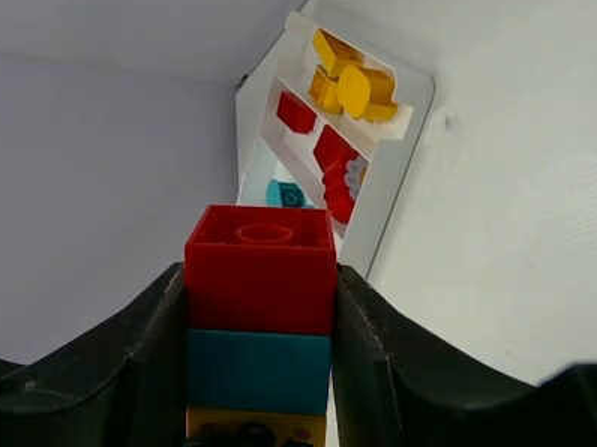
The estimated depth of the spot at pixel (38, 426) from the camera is 48 mm.
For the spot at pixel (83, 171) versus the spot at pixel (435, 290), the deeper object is the spot at pixel (83, 171).
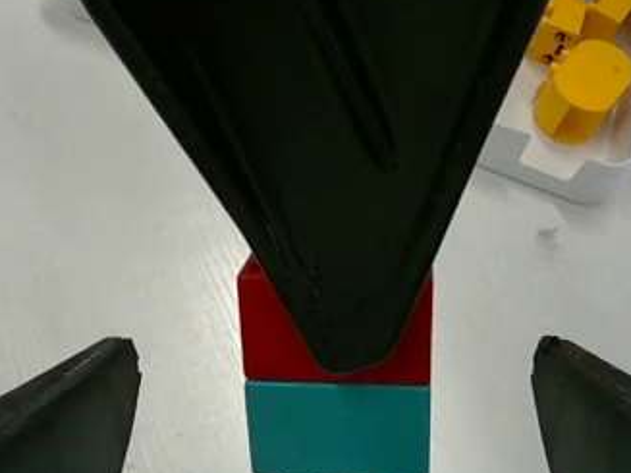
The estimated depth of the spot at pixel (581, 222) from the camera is 423 mm.
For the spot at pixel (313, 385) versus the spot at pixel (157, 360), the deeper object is the spot at pixel (157, 360).
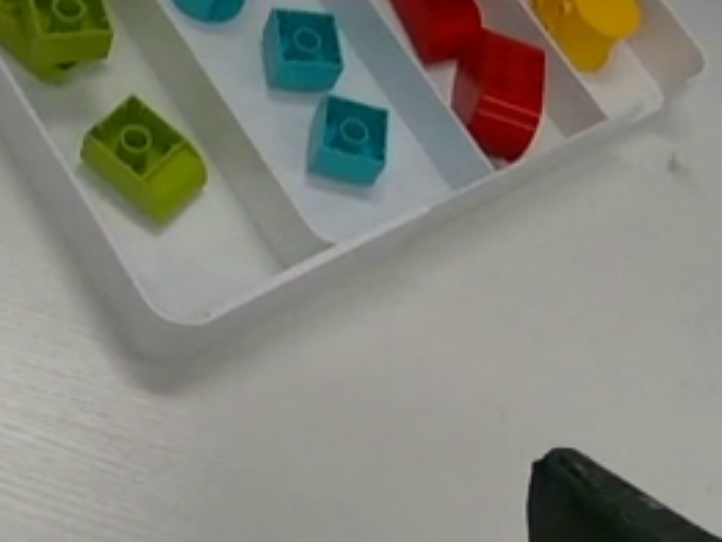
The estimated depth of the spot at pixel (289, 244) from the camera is 468 mm.
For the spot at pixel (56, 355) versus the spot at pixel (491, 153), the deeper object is the spot at pixel (491, 153).
